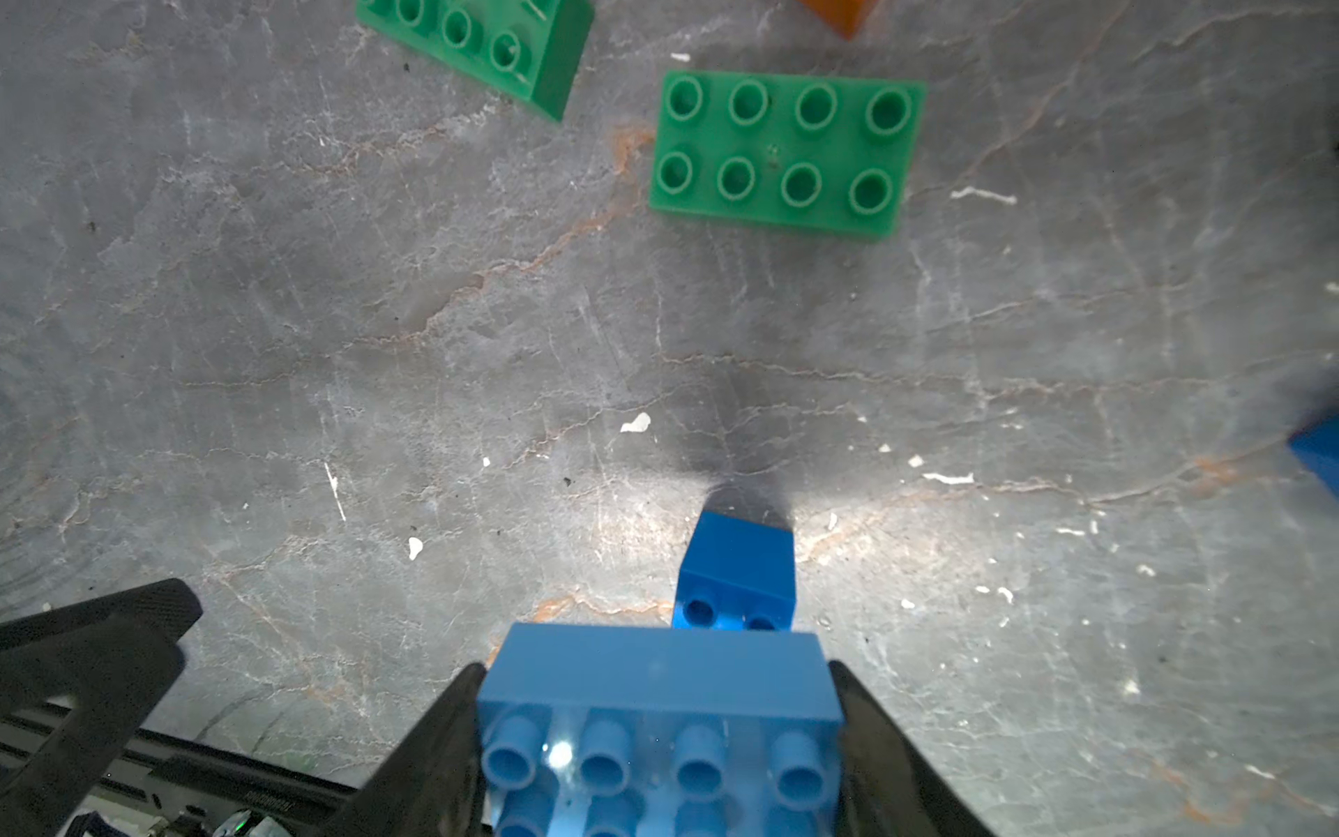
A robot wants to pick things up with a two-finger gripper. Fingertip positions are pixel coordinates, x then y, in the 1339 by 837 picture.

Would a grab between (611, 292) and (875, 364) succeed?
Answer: No

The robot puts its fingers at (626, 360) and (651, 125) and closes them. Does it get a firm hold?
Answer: No

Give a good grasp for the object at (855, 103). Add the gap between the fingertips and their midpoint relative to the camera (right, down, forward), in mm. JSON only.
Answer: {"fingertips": [[757, 273], [796, 45]], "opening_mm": 54, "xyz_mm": [34, -65, 130]}

